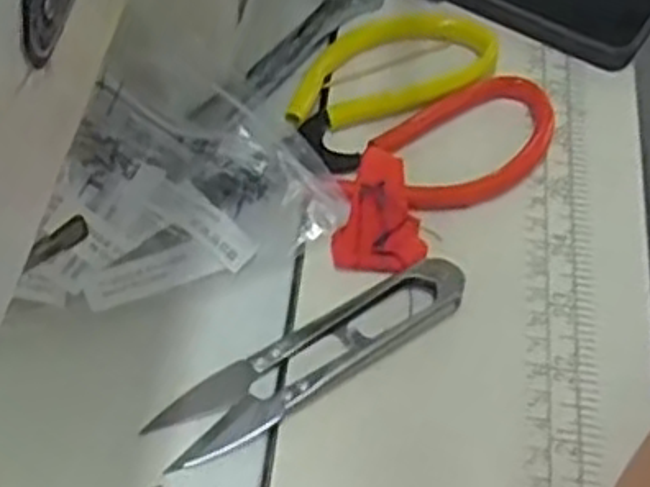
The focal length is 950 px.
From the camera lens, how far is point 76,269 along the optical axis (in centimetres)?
31.9

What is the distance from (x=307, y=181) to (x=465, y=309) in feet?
0.232

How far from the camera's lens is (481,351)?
12.88 inches

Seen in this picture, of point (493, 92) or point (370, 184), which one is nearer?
point (370, 184)

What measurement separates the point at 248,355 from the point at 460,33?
0.170 metres

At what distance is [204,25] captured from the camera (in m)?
0.330

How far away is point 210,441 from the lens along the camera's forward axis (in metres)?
0.301

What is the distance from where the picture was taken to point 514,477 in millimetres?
302

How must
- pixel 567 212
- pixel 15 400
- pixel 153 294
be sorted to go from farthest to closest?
pixel 567 212 > pixel 153 294 > pixel 15 400

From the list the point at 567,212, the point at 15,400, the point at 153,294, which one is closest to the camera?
the point at 15,400

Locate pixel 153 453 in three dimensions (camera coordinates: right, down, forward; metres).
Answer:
(-0.054, 0.067, 0.296)

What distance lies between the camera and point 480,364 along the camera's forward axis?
0.325m

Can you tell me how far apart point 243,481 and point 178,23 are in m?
0.156

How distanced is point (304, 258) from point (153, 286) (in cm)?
5.6

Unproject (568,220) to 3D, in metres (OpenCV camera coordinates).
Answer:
(0.088, -0.008, 0.363)

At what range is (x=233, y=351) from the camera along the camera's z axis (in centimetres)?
32.2

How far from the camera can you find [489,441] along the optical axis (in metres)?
0.309

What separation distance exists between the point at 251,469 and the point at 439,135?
15.4 centimetres

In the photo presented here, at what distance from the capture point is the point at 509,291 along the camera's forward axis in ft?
1.127

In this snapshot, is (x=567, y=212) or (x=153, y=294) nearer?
(x=153, y=294)

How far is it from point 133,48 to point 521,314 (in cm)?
16.4

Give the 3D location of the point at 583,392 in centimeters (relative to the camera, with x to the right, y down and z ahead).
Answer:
(8.4, 4.9, 32.2)

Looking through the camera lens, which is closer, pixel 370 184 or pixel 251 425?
pixel 251 425
